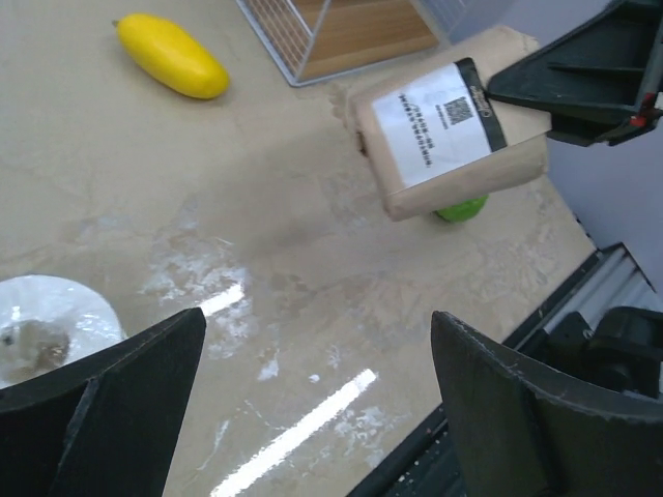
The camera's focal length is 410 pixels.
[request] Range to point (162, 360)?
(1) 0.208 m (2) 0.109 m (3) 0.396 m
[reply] 2
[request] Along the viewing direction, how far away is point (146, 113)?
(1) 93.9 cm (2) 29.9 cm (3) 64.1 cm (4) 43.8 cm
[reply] 4
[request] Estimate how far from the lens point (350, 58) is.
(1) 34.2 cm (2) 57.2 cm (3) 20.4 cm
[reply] 2
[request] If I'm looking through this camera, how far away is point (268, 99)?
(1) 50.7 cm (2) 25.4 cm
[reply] 1
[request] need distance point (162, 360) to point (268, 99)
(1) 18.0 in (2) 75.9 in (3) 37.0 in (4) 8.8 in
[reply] 1
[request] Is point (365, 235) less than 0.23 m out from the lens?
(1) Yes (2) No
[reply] 2
